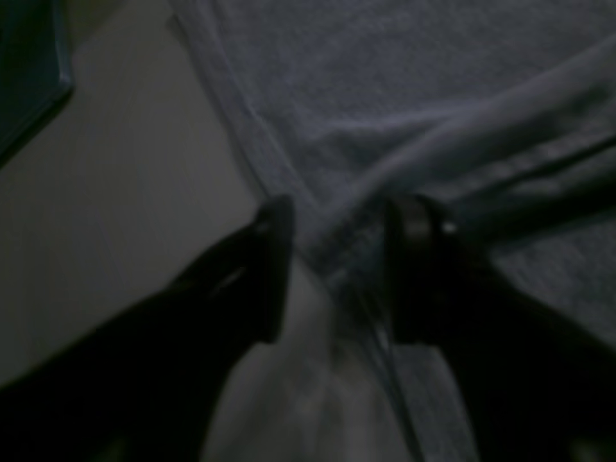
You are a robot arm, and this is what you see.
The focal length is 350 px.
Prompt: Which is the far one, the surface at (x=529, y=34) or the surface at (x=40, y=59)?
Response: the surface at (x=40, y=59)

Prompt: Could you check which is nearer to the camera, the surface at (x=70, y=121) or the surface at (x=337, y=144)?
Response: the surface at (x=337, y=144)

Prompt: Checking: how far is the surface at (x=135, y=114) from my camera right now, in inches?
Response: 11.1 in

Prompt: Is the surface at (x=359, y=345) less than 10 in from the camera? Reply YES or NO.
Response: YES

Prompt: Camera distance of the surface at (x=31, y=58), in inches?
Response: 14.8 in

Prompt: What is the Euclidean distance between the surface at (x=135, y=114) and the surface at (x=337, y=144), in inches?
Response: 7.1 in

